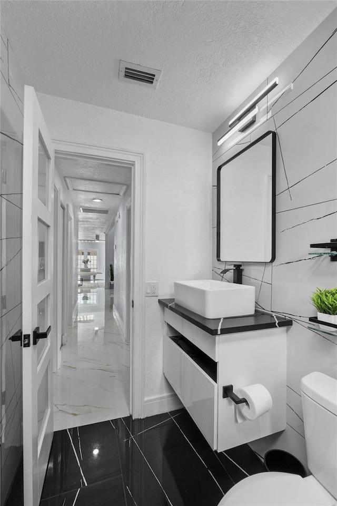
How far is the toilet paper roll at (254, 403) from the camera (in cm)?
112.9
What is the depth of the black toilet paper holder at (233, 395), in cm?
116.3
